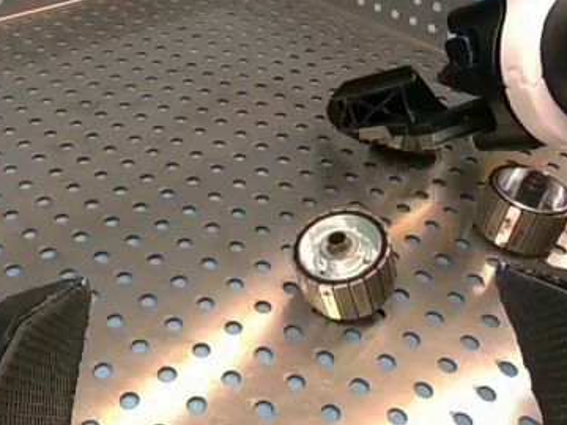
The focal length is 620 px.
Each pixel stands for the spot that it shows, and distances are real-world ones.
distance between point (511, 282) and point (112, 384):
5.5 inches
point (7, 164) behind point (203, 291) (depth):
1.7 inches
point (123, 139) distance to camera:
12.0 inches
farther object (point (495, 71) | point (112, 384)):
point (495, 71)
